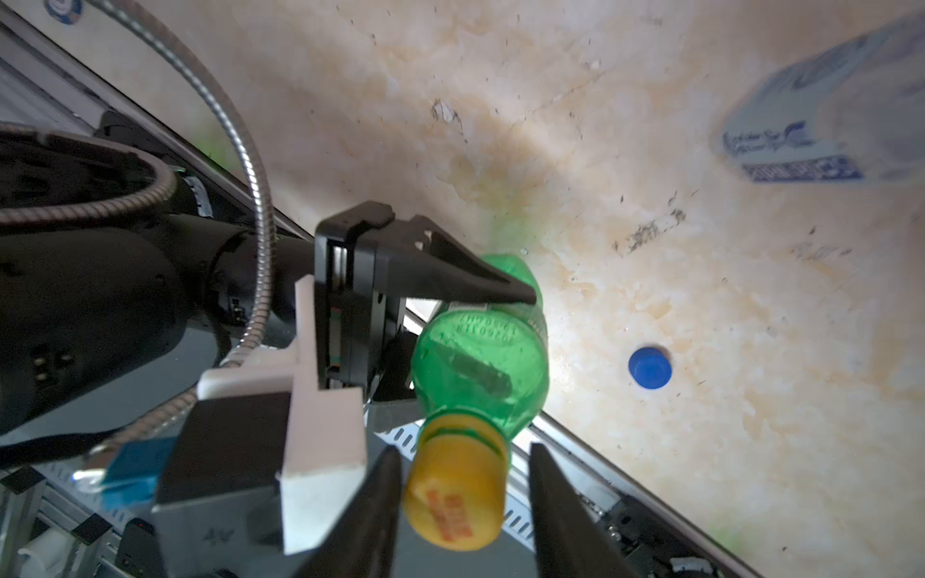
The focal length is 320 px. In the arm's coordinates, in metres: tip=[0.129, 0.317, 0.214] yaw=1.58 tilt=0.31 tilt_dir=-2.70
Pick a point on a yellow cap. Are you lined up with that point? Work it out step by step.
Yellow cap: pixel (456, 492)
Where the gripper would land: (467, 469)
Offset right in the image ≈ -0.002 m
Offset up in the image ≈ 0.001 m
Image right, in the arm's axes = (cos(yaw), sin(yaw)) = (cos(1.58), sin(1.58)) = (-0.009, 1.000)
Image up, in the arm's axes = (-sin(yaw), cos(yaw)) = (-1.000, -0.009)
Move = offset right × image right + offset up × image up = -0.002 × (-0.009, 1.000) + 0.001 × (-1.000, -0.009) = (-0.001, -0.002) m
Target = tip + move = (0.129, 0.317) + (-0.001, -0.002) = (0.128, 0.315) m
Distance to move = √((-0.001)² + (-0.002)²) = 0.002 m
Lined up (within 0.02 m)? 0.002 < 0.02, so yes
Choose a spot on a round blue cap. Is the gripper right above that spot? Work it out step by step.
Round blue cap: pixel (649, 367)
Where the gripper would land: (467, 469)
Offset right in the image ≈ 0.132 m
Offset up in the image ≈ -0.048 m, after correcting for the viewing angle (in raw pixels, the point is above the landing spot)
Image right, in the arm's axes = (cos(yaw), sin(yaw)) = (cos(1.58), sin(1.58)) = (-0.009, 1.000)
Image up, in the arm's axes = (-sin(yaw), cos(yaw)) = (-1.000, -0.009)
Move = offset right × image right + offset up × image up = 0.132 × (-0.009, 1.000) + (-0.048) × (-1.000, -0.009) = (0.047, 0.132) m
Target = tip + move = (0.129, 0.317) + (0.047, 0.132) = (0.176, 0.449) m
Distance to move = √(0.047² + 0.132²) = 0.140 m
Lined up (within 0.02 m)? 0.140 ≥ 0.02, so no
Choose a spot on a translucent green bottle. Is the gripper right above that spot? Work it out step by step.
Translucent green bottle: pixel (480, 360)
Where the gripper would land: (467, 469)
Offset right in the image ≈ 0.000 m
Offset up in the image ≈ 0.016 m
Image right, in the arm's axes = (cos(yaw), sin(yaw)) = (cos(1.58), sin(1.58)) = (-0.009, 1.000)
Image up, in the arm's axes = (-sin(yaw), cos(yaw)) = (-1.000, -0.009)
Move = offset right × image right + offset up × image up = 0.000 × (-0.009, 1.000) + 0.016 × (-1.000, -0.009) = (-0.016, 0.000) m
Target = tip + move = (0.129, 0.317) + (-0.016, 0.000) = (0.113, 0.317) m
Distance to move = √((-0.016)² + 0.000²) = 0.016 m
Lined up (within 0.02 m)? 0.016 < 0.02, so yes
